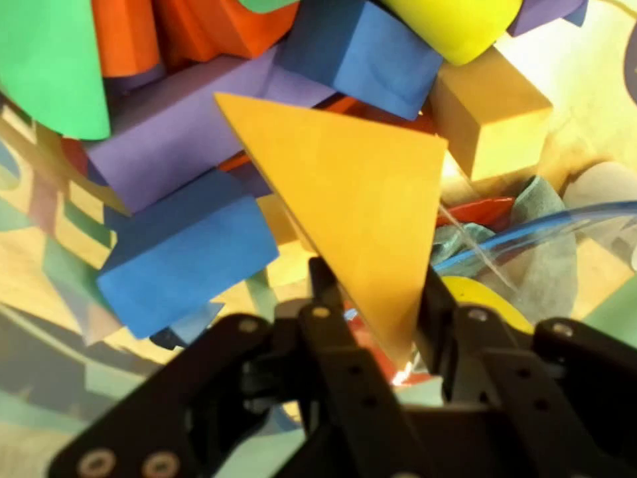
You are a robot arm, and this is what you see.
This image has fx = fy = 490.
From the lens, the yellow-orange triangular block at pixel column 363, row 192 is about 6 in away.
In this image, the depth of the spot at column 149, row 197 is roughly 9 in.
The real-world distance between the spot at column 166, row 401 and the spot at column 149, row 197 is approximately 6 in.
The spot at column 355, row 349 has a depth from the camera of 4 in.
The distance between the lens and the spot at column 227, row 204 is 8 in.
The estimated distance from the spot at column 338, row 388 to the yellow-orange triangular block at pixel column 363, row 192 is 3 in.
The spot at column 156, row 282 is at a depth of 8 in.
